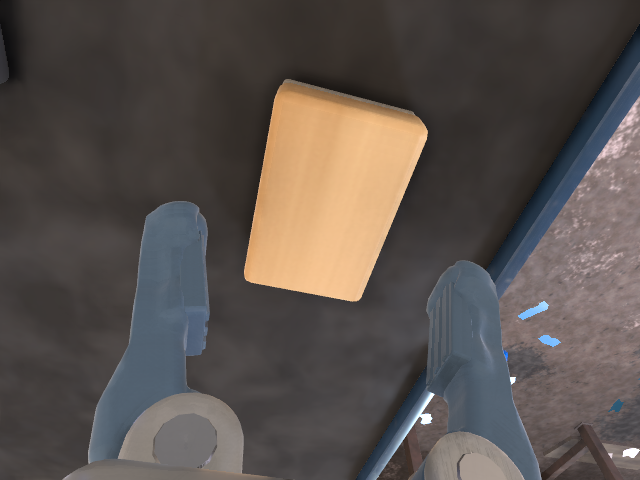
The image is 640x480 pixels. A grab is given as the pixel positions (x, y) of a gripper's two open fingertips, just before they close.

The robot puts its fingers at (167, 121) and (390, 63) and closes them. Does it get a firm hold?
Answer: No

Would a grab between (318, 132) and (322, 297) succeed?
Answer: No

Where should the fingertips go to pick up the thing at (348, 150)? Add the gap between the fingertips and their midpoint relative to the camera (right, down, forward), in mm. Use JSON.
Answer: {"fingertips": [[235, 172], [408, 211]], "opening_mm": 77, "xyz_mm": [2, -20, 167]}

